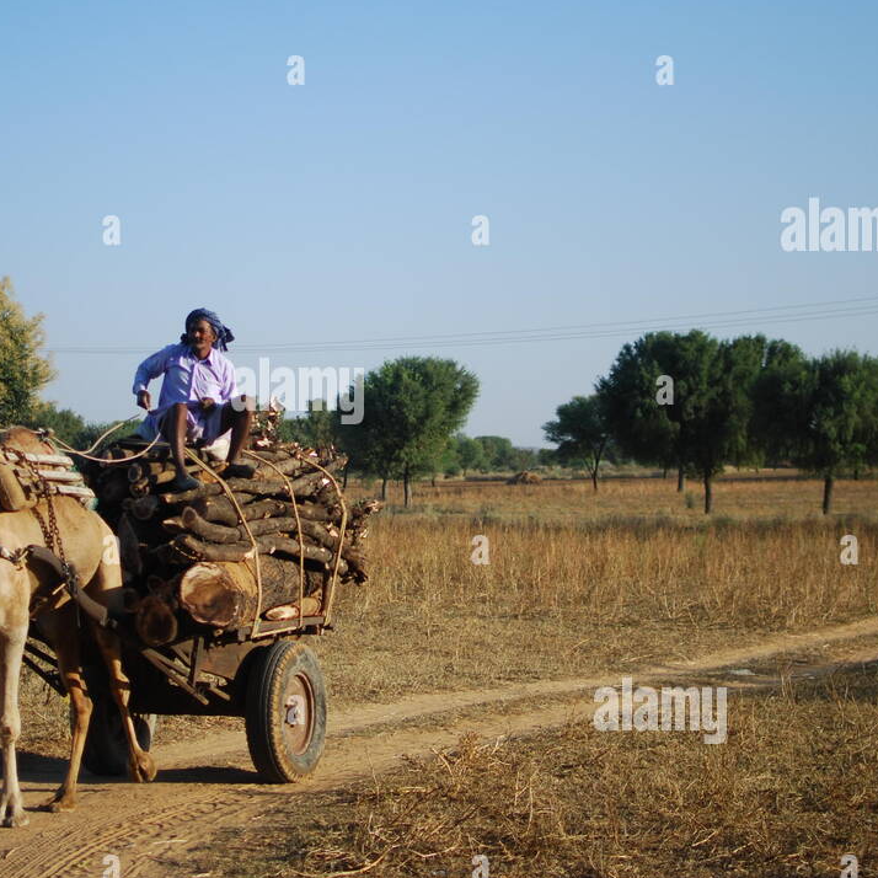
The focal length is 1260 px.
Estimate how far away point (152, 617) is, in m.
8.406
